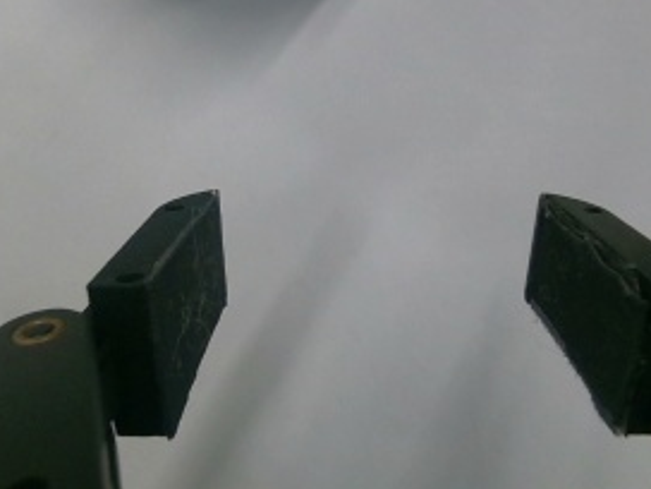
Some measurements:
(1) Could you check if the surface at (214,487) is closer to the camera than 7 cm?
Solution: no
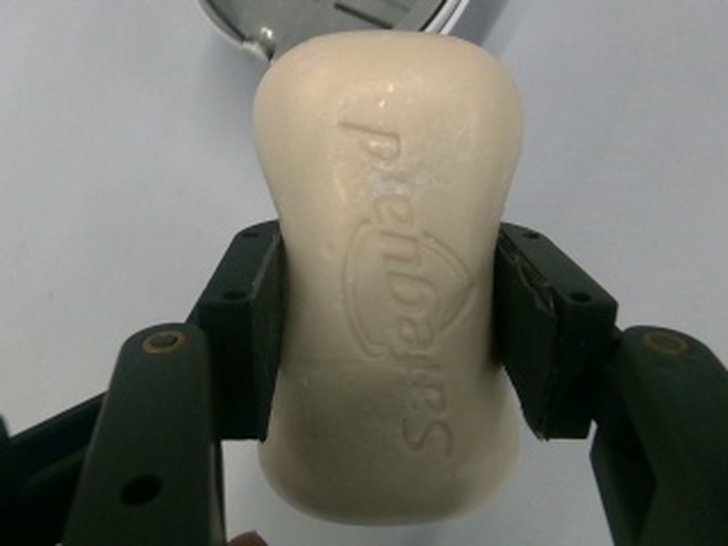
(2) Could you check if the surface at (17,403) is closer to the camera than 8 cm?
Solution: no
